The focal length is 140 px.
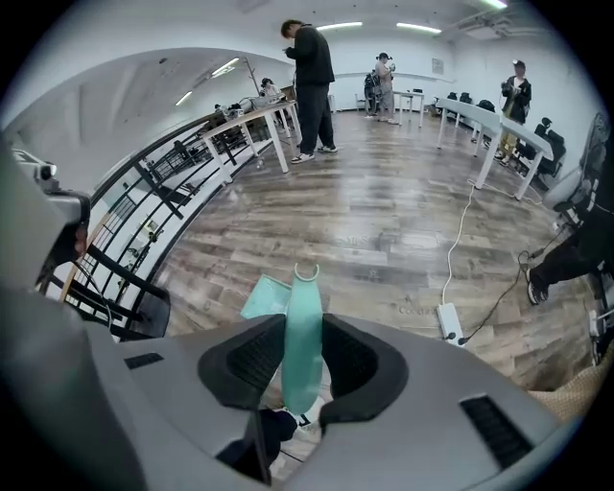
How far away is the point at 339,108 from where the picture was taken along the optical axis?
4.506 m

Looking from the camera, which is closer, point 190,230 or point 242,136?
point 190,230

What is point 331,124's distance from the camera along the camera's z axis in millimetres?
1563

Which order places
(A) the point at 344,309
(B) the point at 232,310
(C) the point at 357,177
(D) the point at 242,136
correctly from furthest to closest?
(D) the point at 242,136
(C) the point at 357,177
(B) the point at 232,310
(A) the point at 344,309

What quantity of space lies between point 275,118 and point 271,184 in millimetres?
4801

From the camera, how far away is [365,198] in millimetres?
1074

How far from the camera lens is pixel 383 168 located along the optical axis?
1.316 m

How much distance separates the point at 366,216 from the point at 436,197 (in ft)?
2.269

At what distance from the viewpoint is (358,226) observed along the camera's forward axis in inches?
36.29

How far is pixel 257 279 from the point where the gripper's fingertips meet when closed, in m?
0.798

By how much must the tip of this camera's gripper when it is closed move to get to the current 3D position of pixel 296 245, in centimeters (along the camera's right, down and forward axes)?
(-3.8, -3.0, 83.0)

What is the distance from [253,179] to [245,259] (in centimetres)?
124.3

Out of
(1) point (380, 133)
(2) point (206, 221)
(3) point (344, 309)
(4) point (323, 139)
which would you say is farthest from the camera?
(1) point (380, 133)

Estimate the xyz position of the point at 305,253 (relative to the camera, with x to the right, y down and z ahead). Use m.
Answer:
(0.010, 0.074, 0.882)

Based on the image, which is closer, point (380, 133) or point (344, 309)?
point (344, 309)

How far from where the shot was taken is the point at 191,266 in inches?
40.51

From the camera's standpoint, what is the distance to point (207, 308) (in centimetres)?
77.1

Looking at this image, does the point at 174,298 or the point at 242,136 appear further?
the point at 242,136

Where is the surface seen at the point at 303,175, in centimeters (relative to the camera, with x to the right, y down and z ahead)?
(-0.2, -73.8, 151.6)

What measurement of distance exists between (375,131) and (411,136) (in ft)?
2.173

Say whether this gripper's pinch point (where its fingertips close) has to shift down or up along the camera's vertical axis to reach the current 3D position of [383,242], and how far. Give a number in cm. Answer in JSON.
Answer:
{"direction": "up", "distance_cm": 4.9}

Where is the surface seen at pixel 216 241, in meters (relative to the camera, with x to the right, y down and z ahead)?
(-0.761, -0.003, 1.146)

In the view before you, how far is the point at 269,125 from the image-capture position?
4.058ft

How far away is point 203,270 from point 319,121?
6.487 feet

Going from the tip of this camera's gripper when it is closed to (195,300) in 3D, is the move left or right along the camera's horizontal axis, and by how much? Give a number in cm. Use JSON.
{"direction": "left", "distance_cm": 74.2}

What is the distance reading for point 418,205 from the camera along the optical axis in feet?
3.011

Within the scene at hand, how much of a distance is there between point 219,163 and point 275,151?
1069 mm
